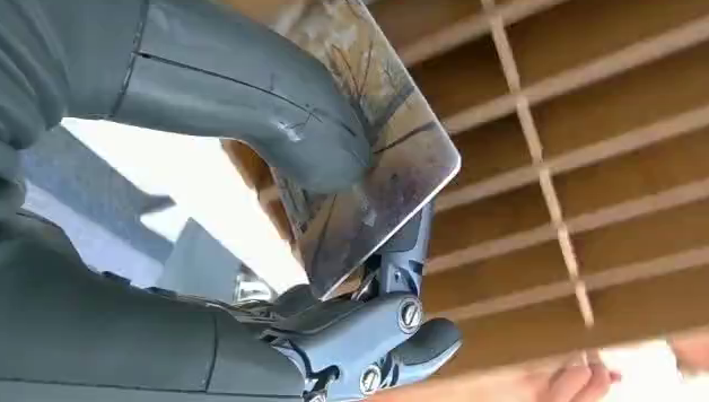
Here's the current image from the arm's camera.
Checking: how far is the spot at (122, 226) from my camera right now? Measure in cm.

157.8 cm

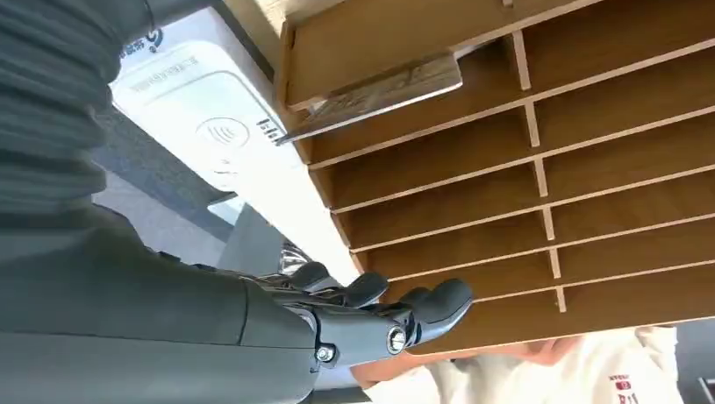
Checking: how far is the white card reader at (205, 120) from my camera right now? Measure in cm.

21.7 cm

